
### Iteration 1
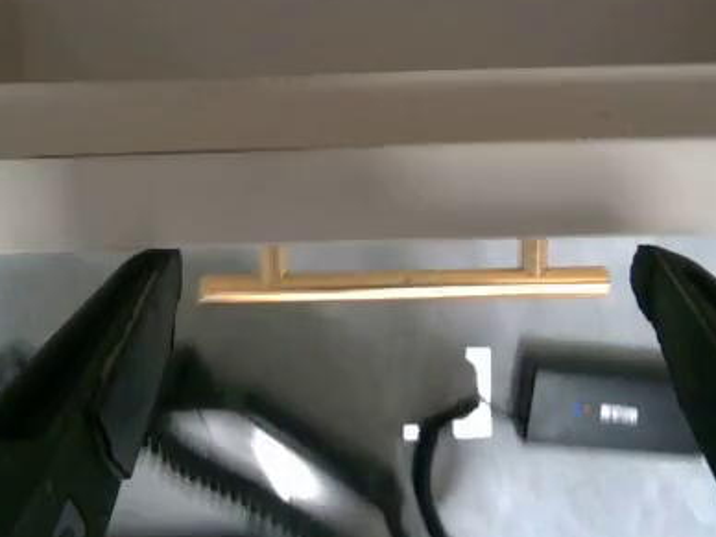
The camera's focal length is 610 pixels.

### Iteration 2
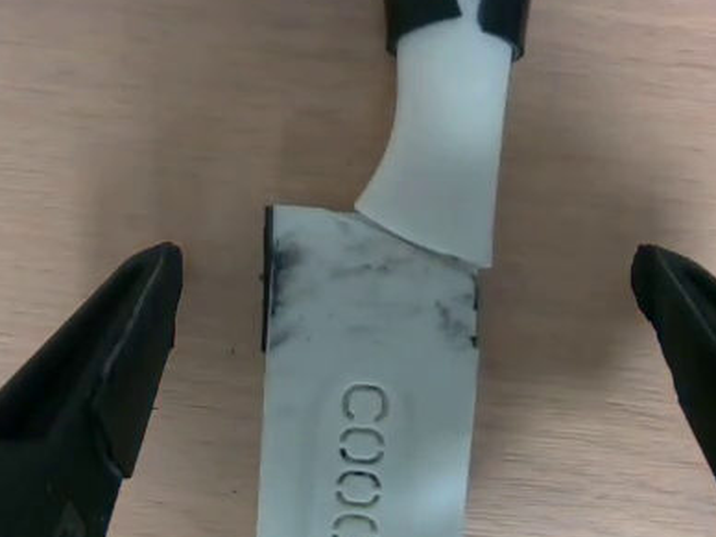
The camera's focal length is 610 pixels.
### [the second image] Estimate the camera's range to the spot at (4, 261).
I'd say 133 mm.

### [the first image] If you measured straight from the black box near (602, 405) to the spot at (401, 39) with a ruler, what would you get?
Estimated: 488 mm.

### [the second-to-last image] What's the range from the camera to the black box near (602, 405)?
620 mm from the camera.

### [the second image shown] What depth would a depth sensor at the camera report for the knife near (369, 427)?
122 mm from the camera.

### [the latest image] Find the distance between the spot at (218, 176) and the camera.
About 135 mm.

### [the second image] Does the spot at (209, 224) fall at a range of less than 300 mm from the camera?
yes

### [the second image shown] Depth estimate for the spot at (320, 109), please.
It's about 136 mm away.

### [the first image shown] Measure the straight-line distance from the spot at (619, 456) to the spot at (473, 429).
They're about 167 mm apart.

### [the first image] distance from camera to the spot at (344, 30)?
280 mm from the camera.

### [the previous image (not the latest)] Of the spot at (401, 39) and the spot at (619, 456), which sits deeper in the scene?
That would be the spot at (619, 456).

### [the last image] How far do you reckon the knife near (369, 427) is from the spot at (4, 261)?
It's about 87 mm.

